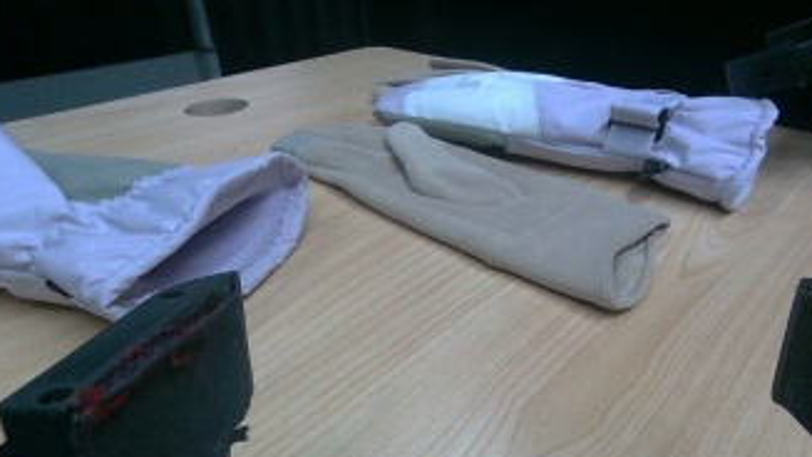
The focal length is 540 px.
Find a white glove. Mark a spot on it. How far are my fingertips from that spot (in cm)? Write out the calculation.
Where the fingertips would meet: pixel (507, 312), depth ≈ 11.4 cm
White glove: pixel (676, 137), depth ≈ 29.1 cm
Ahead = object depth - fingertip depth = 29.1 - 11.4 = 17.7 cm
Right of the fingertips ≈ 10.7 cm
Down from the fingertips ≈ -8.2 cm
Distance = √(ahead² + right² + down²) = √(17.7² + 10.7² + (-8.2)²) = 22.2 cm
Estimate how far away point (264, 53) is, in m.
1.511
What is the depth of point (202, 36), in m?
1.437
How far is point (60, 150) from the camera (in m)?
0.361
